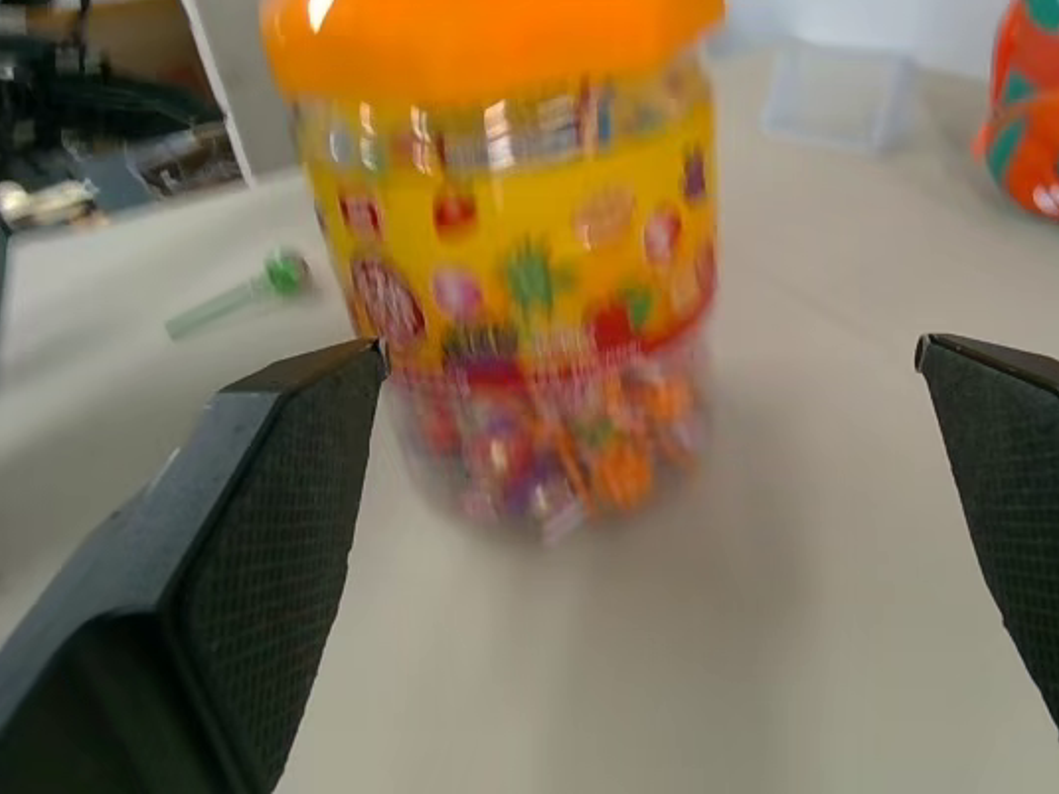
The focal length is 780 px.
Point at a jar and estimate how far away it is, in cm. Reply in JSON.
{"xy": [483, 52], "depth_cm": 19.3}
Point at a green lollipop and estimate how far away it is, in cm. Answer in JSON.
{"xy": [285, 279], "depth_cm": 45.3}
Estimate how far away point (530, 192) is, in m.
0.21
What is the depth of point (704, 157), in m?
0.25
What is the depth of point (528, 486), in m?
0.28
